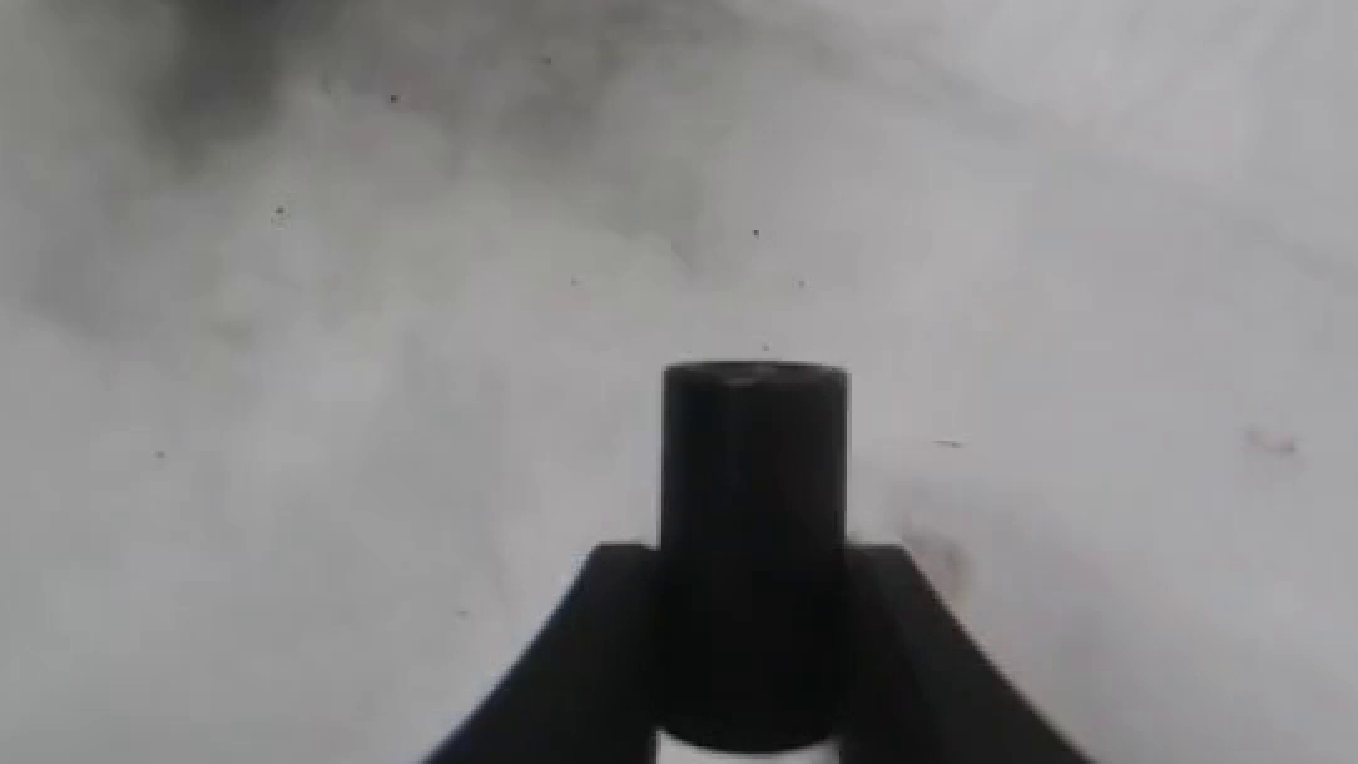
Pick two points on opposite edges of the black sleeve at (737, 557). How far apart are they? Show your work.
True span ≈ 1.7 cm
Edges: (660, 557), (845, 557)
Span in the image = 845 - 660 = 185 px
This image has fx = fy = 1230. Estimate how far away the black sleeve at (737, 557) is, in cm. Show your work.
Distance = focal length × true span / span in the image = 1230 × 1.7 / 185 = 11.3 cm
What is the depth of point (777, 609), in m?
0.107
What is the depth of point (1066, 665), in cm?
24.7
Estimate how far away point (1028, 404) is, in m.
0.258
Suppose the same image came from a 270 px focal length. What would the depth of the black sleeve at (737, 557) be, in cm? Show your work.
Distance = focal length × true span / span in the image = 270 × 1.7 / 185 = 2.5 cm
